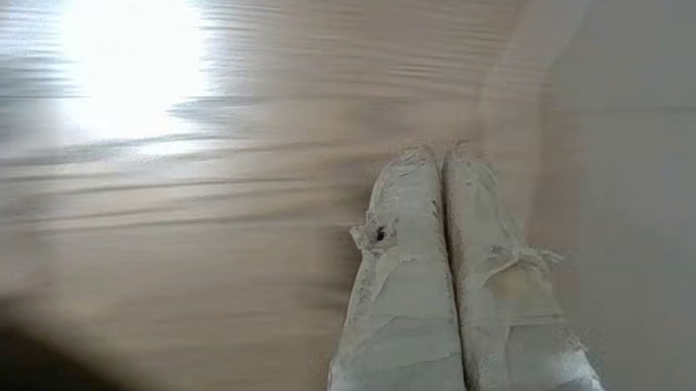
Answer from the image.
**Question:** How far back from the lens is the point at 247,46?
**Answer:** 0.567 meters

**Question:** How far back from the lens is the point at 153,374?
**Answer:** 0.590 meters

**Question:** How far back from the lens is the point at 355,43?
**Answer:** 0.590 meters

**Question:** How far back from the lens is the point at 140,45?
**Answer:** 0.545 meters

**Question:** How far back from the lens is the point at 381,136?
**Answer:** 0.610 meters

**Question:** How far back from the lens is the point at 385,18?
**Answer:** 0.593 meters

